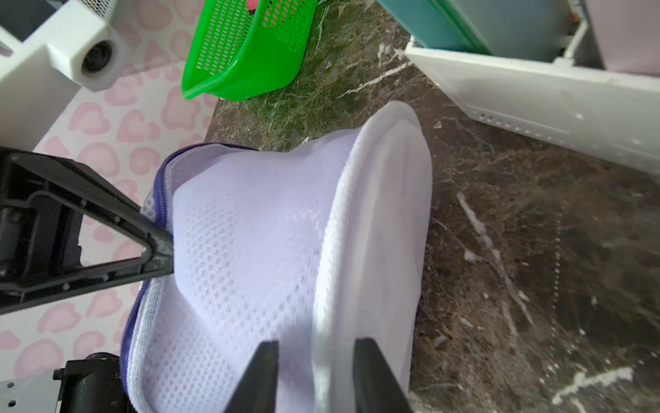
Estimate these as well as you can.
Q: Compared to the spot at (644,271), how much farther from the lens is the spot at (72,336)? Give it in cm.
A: By about 45.9 centimeters.
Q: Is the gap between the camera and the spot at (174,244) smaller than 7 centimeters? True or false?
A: False
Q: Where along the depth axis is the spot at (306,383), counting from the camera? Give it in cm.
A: I'd say 9.7 centimeters.
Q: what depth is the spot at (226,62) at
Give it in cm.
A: The spot at (226,62) sits about 55.9 centimeters away.
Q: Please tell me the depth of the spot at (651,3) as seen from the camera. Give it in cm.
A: 8.2 centimeters, roughly.
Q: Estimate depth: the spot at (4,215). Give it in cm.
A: It's 12.3 centimeters away.
